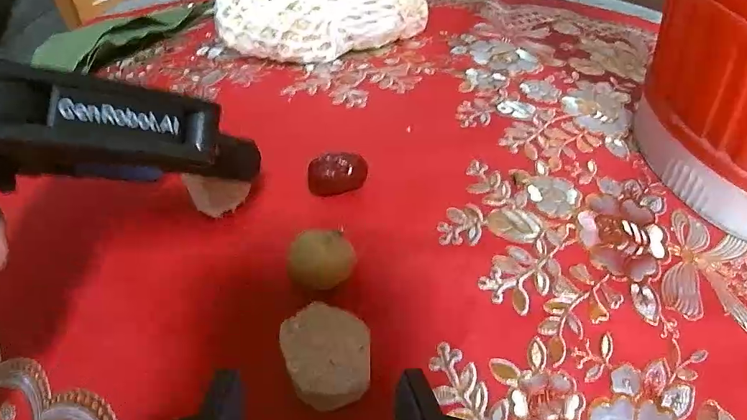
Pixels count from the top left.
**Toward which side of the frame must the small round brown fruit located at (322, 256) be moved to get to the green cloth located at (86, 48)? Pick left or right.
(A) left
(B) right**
(A)

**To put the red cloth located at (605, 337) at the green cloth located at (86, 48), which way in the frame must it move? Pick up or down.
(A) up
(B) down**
(A)

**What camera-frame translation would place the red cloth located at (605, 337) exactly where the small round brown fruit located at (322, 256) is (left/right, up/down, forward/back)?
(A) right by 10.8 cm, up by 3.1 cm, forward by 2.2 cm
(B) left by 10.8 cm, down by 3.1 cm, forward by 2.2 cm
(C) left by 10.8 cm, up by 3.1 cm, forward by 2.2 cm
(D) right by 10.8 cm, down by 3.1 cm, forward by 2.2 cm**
(C)

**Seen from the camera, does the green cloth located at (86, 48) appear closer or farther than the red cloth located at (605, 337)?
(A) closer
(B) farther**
(B)

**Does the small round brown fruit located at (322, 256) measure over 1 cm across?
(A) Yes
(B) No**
(A)

